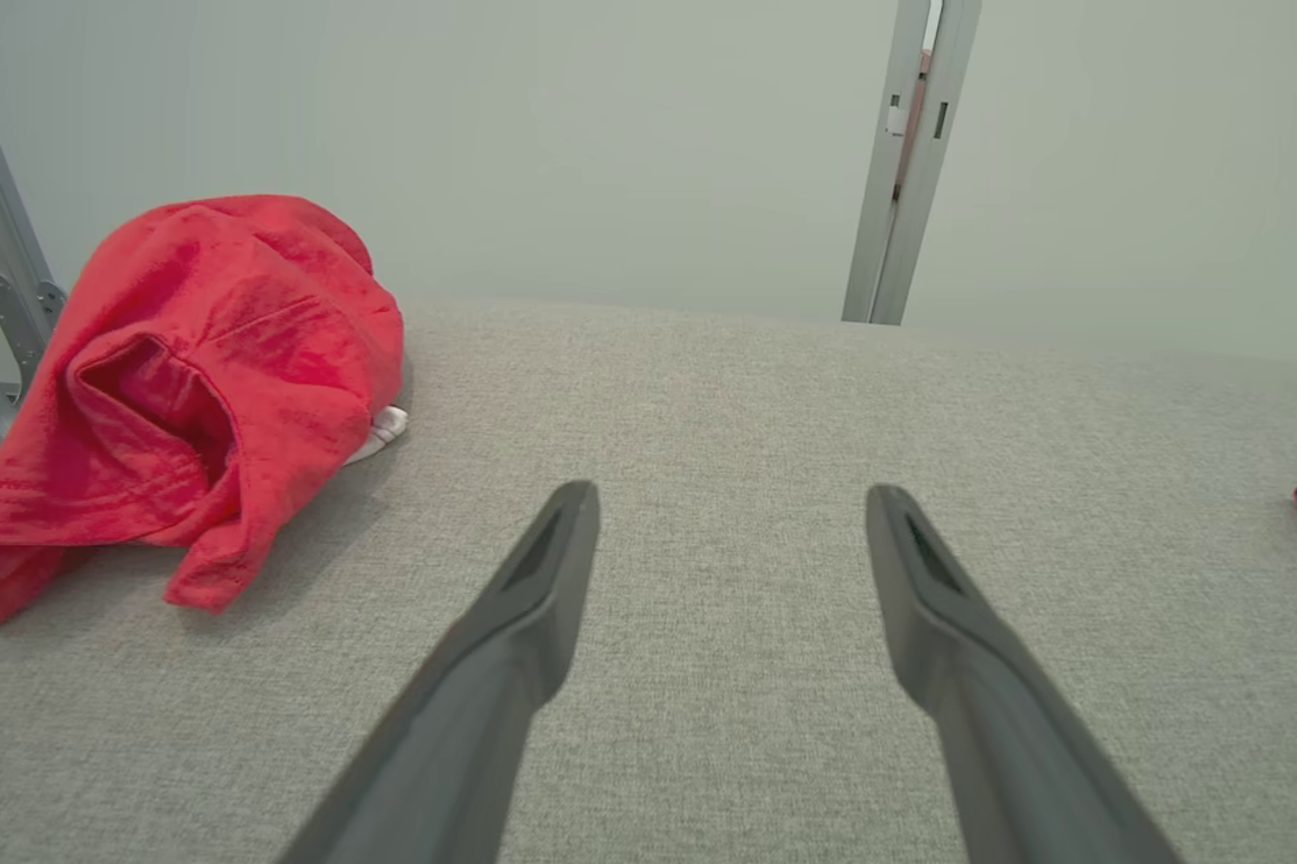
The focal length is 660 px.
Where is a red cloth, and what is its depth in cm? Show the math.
Pixel: (217, 376)
Edges: (41, 365), (276, 531)
Apparent size = √((276 - 41)² + (531 - 365)²) = 288 px
Actual size ≈ 9.6 cm
Distance = focal length · actual size / apparent size = 660 · 9.6 / 288 = 22.0 cm
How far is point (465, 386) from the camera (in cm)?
36.0
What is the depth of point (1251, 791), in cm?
20.3
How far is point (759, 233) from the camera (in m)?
0.761
